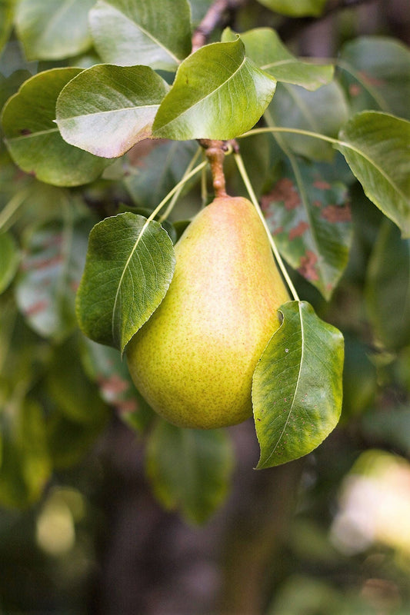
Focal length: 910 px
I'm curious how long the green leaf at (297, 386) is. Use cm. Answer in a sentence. A ruler laid along the green leaf at (297, 386) would read about 6.5cm.
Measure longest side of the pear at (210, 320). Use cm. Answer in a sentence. The span of the pear at (210, 320) along its longest direction is 9.9cm.
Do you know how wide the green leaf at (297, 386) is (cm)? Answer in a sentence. The true width of the green leaf at (297, 386) is 3.6cm.
